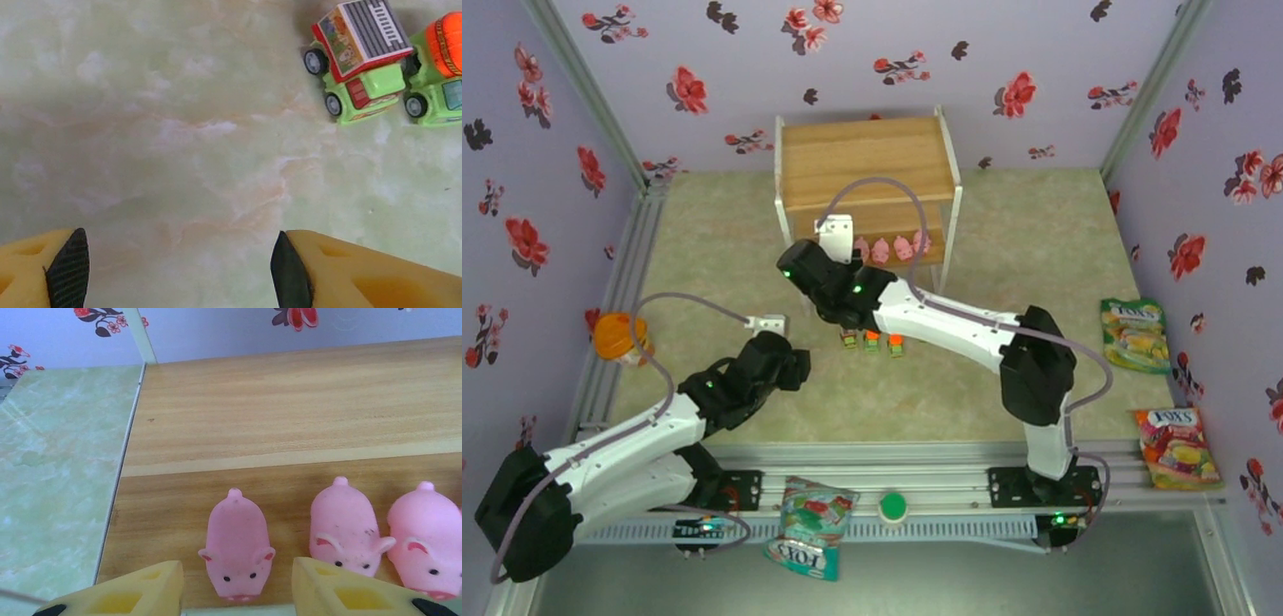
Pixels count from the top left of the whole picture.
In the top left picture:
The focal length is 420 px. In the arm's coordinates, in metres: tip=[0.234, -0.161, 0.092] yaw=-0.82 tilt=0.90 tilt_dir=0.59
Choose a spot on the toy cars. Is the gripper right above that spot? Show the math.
Toy cars: at (359, 58)
Spot straight below the gripper: (144, 236)
Error right in the picture ≈ 0.082 m
Error up in the picture ≈ 0.071 m
Picture right, in the arm's axes = (cos(yaw), sin(yaw)) = (cos(-0.82), sin(-0.82)) = (0.682, -0.731)
Picture up, in the arm's axes = (-sin(yaw), cos(yaw)) = (0.731, 0.682)
Move = error right · picture right + error up · picture up = 0.082 · (0.682, -0.731) + 0.071 · (0.731, 0.682) = (0.108, -0.012) m
New position = tip + move = (0.234, -0.161) + (0.108, -0.012) = (0.342, -0.173) m
Length of the move = √(0.108² + (-0.012)²) = 0.109 m
Lined up (within 0.02 m)? 0.109 ≥ 0.02, so no
